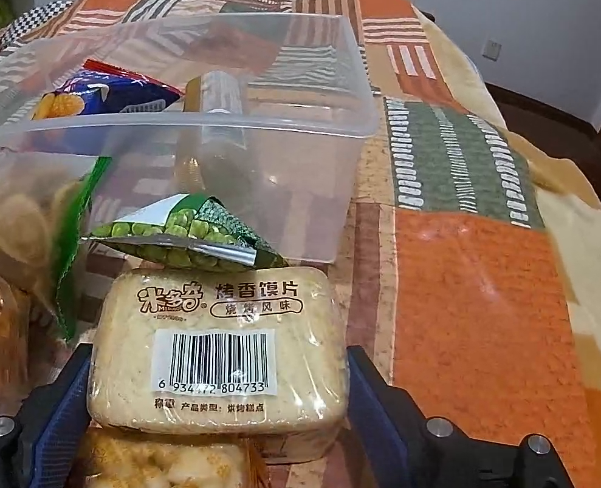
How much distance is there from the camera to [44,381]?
0.367 feet

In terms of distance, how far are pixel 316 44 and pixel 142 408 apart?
0.785ft

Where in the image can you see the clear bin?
(290, 123)

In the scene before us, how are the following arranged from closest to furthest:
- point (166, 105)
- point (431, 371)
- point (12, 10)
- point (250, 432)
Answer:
1. point (250, 432)
2. point (431, 371)
3. point (166, 105)
4. point (12, 10)

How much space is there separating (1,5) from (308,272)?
1890 mm

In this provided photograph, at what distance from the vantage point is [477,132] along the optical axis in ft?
0.77

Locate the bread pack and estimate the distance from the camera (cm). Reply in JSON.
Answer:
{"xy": [217, 348], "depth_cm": 10.0}

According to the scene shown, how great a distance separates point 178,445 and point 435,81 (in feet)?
1.50

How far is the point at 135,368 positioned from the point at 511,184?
0.722ft

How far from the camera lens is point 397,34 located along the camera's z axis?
50.3 cm

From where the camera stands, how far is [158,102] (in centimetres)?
21.8

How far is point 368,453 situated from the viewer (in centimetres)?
8.4

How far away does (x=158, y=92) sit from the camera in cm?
21.5

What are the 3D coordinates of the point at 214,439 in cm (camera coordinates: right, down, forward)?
(-2.1, 5.2, 8.8)

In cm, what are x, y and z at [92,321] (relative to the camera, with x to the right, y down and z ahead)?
(-8.4, 3.2, 13.5)

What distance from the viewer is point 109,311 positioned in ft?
0.34

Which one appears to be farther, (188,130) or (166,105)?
(166,105)

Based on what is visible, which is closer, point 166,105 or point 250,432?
point 250,432

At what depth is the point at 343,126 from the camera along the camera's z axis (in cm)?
11.5
